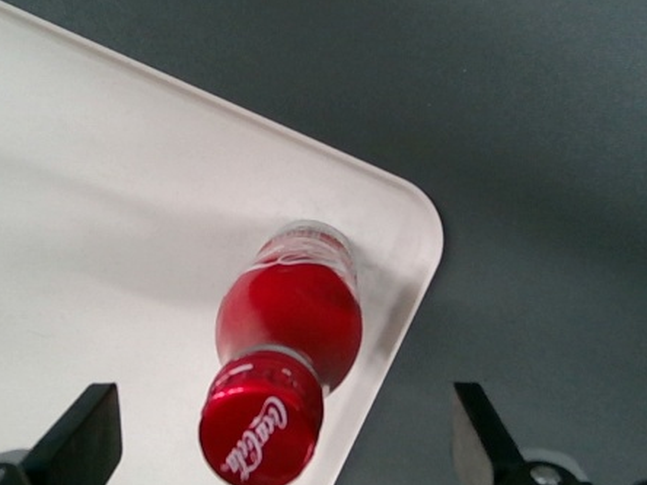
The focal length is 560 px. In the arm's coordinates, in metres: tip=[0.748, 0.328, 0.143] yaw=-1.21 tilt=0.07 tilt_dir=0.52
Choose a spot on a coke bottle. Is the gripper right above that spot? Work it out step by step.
Coke bottle: pixel (286, 354)
Going straight down, the gripper lands at: (279, 394)
Offset right in the picture: about 0.003 m
Offset up in the picture: about 0.016 m
Picture right, in the arm's axes = (cos(yaw), sin(yaw)) = (cos(-1.21), sin(-1.21)) = (0.353, -0.936)
Picture up, in the arm's axes = (-sin(yaw), cos(yaw)) = (0.936, 0.353)
Move = offset right * picture right + offset up * picture up = 0.003 * (0.353, -0.936) + 0.016 * (0.936, 0.353) = (0.016, 0.003) m
Goal = tip + move = (0.748, 0.328) + (0.016, 0.003) = (0.764, 0.331) m
Distance to move = sqrt(0.016^2 + 0.003^2) = 0.016 m
Lined up (within 0.02 m)? 0.016 < 0.02, so yes
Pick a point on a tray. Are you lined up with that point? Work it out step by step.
Tray: pixel (60, 230)
Going straight down, the gripper lands at: (279, 394)
Offset right in the picture: about -0.133 m
Offset up in the picture: about 0.029 m
Picture right, in the arm's axes = (cos(yaw), sin(yaw)) = (cos(-1.21), sin(-1.21)) = (0.353, -0.936)
Picture up, in the arm's axes = (-sin(yaw), cos(yaw)) = (0.936, 0.353)
Move = offset right * picture right + offset up * picture up = -0.133 * (0.353, -0.936) + 0.029 * (0.936, 0.353) = (-0.020, 0.135) m
Goal = tip + move = (0.748, 0.328) + (-0.020, 0.135) = (0.728, 0.463) m
Distance to move = sqrt((-0.020)^2 + 0.135^2) = 0.136 m
Lined up (within 0.02 m)? 0.136 >= 0.02, so no
